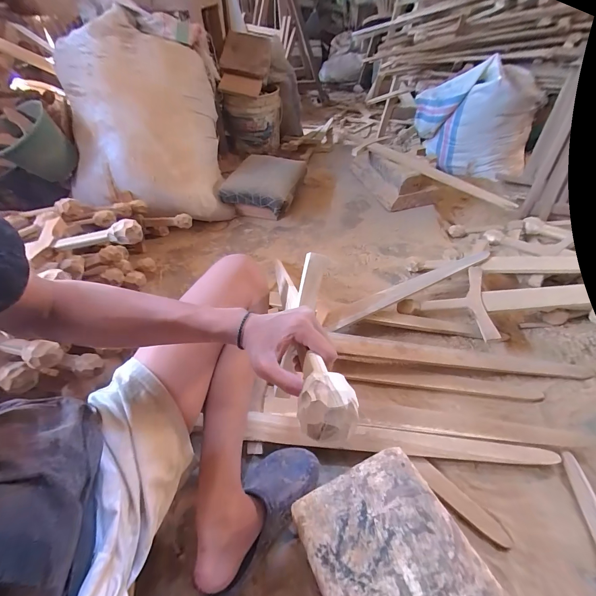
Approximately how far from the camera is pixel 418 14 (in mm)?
1330

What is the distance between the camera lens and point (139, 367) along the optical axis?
0.47 metres

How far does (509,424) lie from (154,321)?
2.422 ft

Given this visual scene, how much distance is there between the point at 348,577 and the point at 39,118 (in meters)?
1.64

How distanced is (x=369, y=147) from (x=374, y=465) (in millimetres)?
1382

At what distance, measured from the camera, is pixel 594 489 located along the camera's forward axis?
59.0cm

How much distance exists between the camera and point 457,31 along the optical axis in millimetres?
1305

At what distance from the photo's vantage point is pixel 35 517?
287 millimetres

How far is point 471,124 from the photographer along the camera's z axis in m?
1.42

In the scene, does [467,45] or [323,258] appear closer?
[323,258]

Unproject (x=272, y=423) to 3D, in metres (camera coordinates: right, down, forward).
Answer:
(-0.058, 0.280, 0.669)

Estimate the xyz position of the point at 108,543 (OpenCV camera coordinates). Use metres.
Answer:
(-0.202, 0.261, 0.318)

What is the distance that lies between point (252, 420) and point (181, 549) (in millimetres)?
255

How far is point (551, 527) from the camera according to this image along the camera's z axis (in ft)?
1.83

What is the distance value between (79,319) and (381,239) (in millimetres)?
1051

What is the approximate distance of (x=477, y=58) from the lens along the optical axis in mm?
1358

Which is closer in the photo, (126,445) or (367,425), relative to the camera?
(126,445)

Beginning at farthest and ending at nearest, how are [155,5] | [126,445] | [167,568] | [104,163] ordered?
[155,5]
[104,163]
[167,568]
[126,445]

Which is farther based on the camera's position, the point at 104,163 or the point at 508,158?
the point at 508,158

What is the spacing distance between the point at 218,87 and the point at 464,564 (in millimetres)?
1969

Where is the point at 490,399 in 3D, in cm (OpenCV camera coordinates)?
(46.8, 24.7, 72.7)

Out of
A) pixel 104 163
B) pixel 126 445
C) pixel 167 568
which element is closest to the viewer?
pixel 126 445

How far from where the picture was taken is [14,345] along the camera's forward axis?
0.59 meters
